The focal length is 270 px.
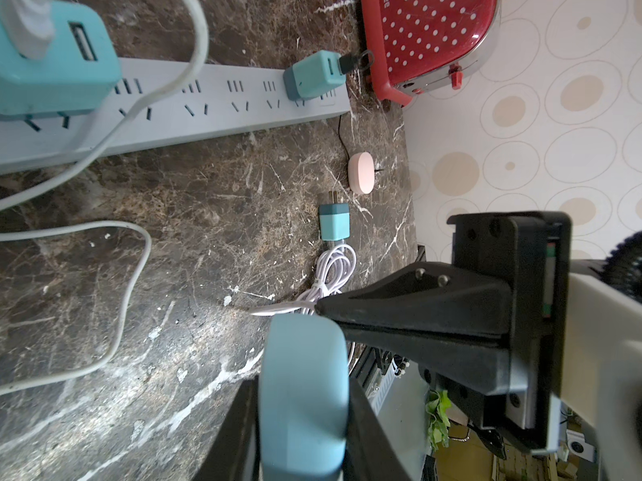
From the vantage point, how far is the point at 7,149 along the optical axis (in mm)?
104

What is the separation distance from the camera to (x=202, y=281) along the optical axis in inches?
8.43

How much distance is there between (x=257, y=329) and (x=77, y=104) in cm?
21.3

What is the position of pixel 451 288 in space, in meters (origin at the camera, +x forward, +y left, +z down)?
(0.127, -0.058, 0.020)

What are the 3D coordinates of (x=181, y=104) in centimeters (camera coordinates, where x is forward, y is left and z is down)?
(17.1, 9.3, -8.4)

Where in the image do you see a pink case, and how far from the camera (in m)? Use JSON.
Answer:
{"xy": [361, 172], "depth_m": 0.415}

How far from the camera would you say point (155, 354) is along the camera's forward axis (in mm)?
182

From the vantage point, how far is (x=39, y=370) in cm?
13.1

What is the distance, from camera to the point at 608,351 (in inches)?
3.97

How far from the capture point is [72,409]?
0.14 metres

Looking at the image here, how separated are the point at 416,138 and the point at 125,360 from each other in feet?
2.49

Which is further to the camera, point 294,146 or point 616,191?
point 616,191

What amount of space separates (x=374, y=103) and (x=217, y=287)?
1.503 ft

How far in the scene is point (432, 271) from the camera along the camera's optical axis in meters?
0.15

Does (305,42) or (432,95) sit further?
(432,95)

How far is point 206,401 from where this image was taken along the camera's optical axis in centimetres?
21.6

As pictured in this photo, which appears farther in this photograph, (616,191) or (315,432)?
(616,191)

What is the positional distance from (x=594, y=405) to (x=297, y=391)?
10.8 centimetres
